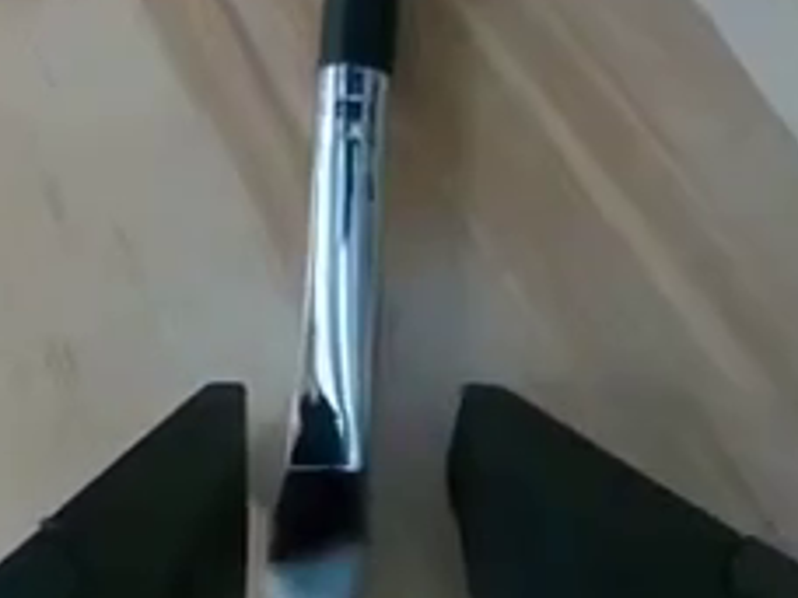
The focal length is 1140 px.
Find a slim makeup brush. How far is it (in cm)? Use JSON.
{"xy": [316, 550], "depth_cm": 10.4}
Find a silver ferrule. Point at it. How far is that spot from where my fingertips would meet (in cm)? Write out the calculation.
Where the fingertips would meet: at (378, 451), depth ≈ 11.0 cm
Silver ferrule: at (330, 438), depth ≈ 10.6 cm
Ahead = object depth - fingertip depth = 10.6 - 11.0 = -0.4 cm
Right of the fingertips ≈ -0.5 cm
Down from the fingertips ≈ -0.2 cm
Straight-line distance = sqrt(ahead^2 + right^2 + down^2) = sqrt((-0.4)^2 + (-0.5)^2 + (-0.2)^2) = 0.7 cm
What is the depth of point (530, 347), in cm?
11.1
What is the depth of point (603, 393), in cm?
10.9
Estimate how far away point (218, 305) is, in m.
0.12
